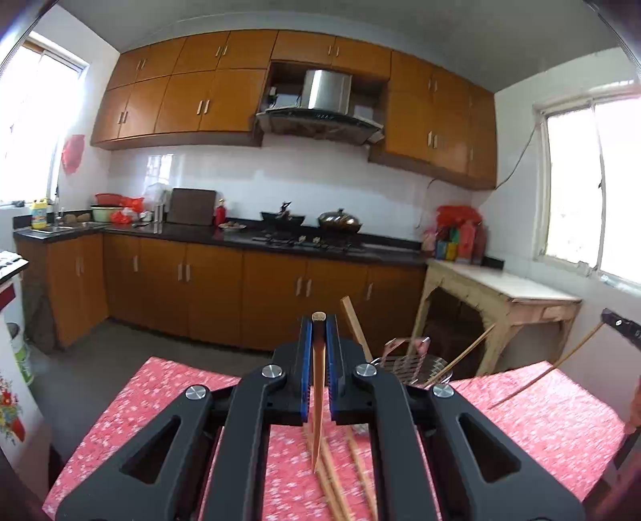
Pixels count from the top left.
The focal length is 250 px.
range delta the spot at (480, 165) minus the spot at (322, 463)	1.32 m
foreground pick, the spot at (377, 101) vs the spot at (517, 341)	the spot at (517, 341)
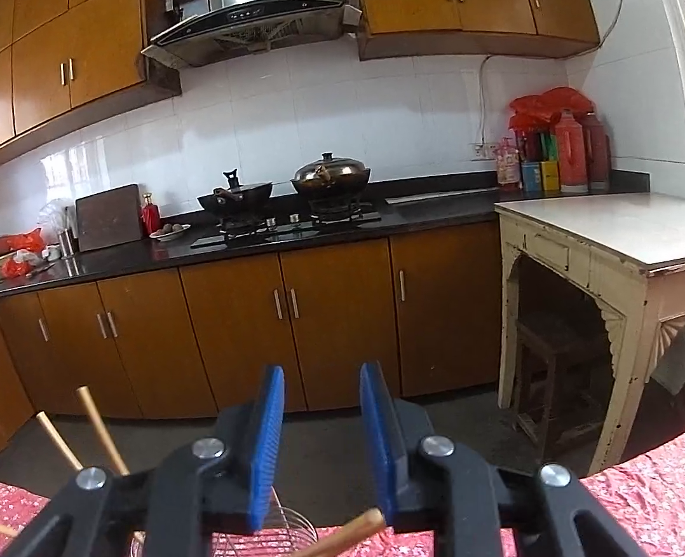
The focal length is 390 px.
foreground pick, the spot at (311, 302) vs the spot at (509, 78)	the spot at (311, 302)
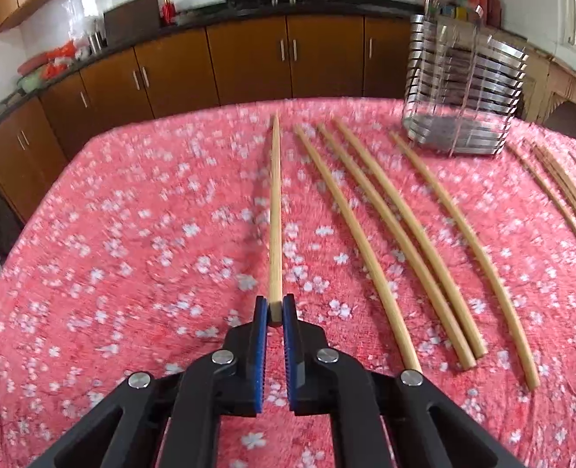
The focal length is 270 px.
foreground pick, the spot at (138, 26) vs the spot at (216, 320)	the spot at (216, 320)
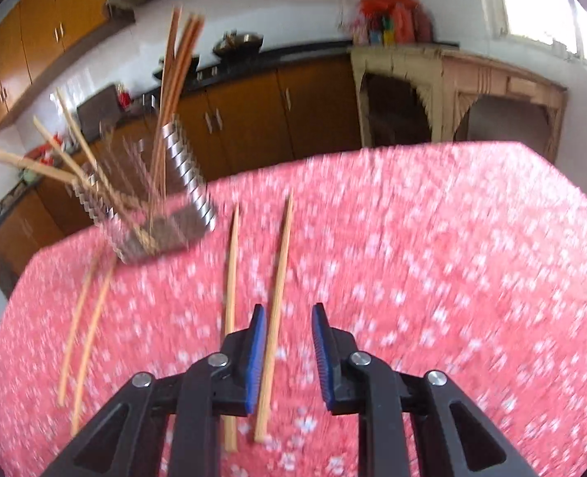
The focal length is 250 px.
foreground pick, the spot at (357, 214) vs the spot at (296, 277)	the spot at (296, 277)
